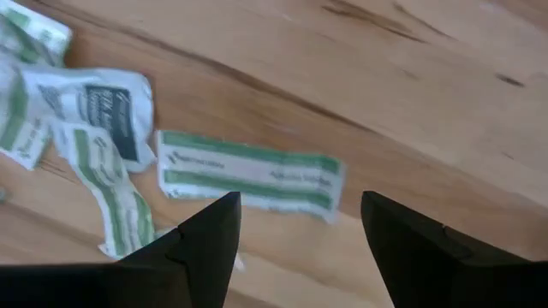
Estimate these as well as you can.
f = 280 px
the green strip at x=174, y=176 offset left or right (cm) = left 6.3
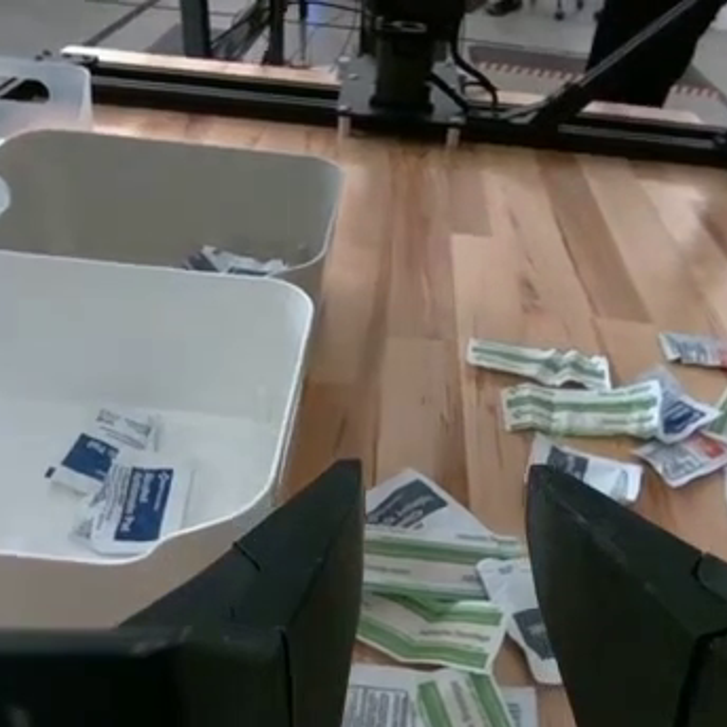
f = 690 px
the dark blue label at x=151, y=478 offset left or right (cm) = left 11.5
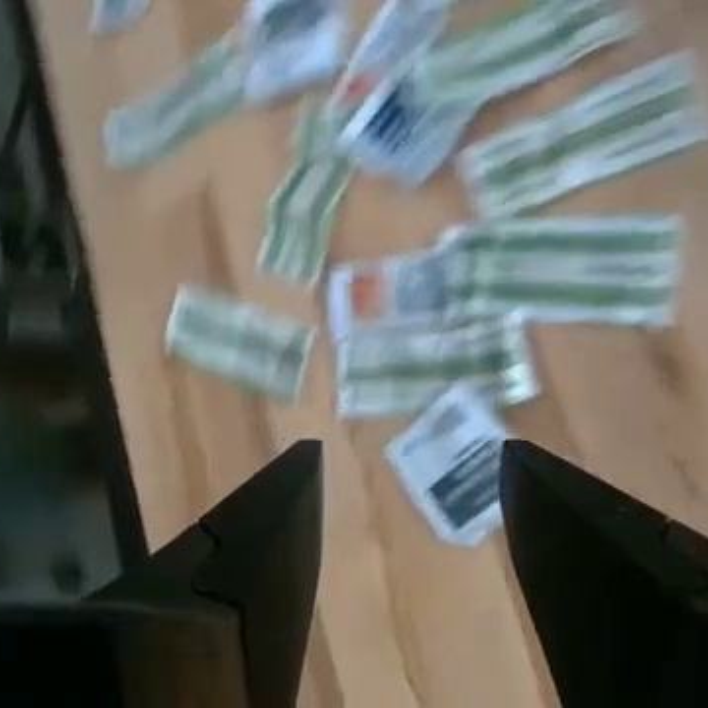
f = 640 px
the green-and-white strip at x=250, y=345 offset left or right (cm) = left 6.3
